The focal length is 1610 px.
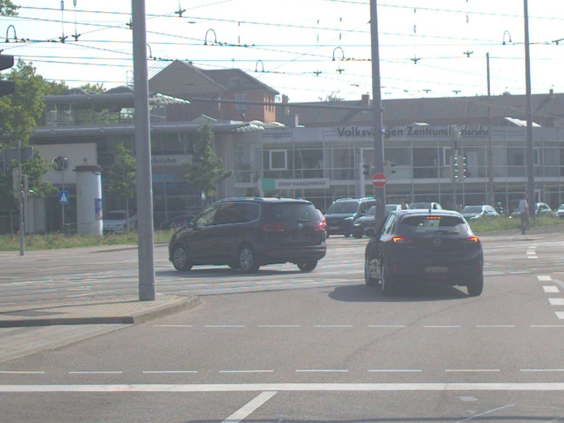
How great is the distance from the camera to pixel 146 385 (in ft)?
45.3

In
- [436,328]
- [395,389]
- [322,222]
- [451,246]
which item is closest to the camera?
[395,389]

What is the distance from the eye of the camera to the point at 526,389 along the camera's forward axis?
13.3m

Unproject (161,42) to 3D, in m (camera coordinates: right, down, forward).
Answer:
(-1.81, -2.53, 24.26)

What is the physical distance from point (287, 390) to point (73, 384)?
1.97 meters

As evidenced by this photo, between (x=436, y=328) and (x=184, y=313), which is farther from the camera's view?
(x=184, y=313)

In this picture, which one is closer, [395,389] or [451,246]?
[395,389]

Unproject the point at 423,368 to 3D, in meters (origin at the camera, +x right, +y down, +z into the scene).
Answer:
(1.34, 1.48, 15.19)

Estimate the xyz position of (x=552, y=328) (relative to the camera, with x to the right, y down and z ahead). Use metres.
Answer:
(3.45, 1.49, 20.38)

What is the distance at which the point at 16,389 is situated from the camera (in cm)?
1339

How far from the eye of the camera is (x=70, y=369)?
1522 cm

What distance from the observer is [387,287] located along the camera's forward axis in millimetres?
28787

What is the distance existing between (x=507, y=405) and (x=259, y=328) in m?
8.48

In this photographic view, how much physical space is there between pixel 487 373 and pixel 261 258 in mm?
21878

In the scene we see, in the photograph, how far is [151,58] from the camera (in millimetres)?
24207

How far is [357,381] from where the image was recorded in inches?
553

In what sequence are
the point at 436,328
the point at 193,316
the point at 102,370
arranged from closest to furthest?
the point at 102,370 → the point at 436,328 → the point at 193,316

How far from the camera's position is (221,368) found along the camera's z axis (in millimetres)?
15181

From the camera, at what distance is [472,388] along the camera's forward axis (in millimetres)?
13485

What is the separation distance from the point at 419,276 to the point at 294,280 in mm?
5832

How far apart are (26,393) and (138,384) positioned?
1041mm

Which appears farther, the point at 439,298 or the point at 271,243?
the point at 271,243

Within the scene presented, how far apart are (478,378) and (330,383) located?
139 cm
